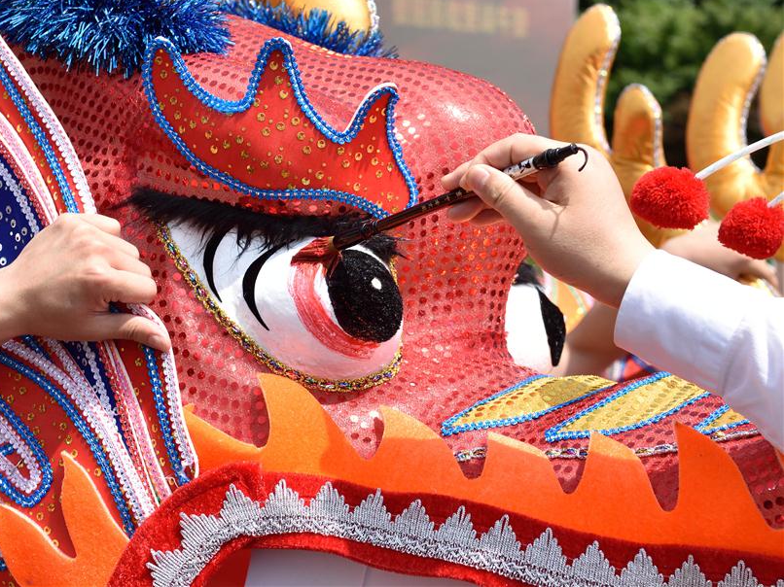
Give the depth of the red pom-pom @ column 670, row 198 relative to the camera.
approx. 133.9cm
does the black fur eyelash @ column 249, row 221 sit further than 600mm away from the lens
yes
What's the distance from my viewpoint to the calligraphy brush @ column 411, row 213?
approx. 140.3cm
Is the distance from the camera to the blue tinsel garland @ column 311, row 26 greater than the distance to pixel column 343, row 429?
yes
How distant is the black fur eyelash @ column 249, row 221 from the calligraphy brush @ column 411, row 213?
approx. 16.3cm
